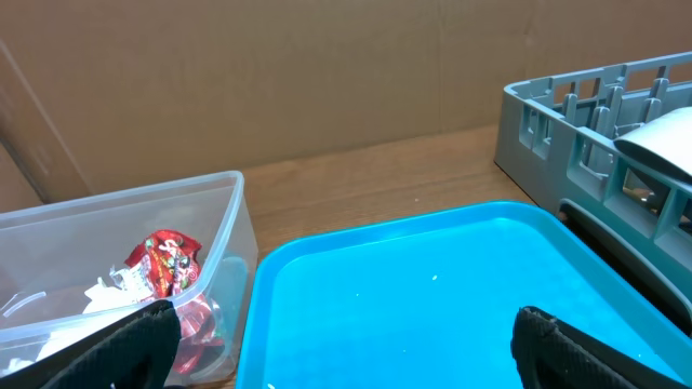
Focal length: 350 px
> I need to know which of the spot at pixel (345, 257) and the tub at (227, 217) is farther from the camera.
The spot at pixel (345, 257)
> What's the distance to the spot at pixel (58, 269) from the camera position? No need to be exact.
Approximately 40 cm
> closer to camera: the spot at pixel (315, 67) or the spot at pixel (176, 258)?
The spot at pixel (176, 258)
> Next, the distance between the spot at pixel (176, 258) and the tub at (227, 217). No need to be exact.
Approximately 7 cm
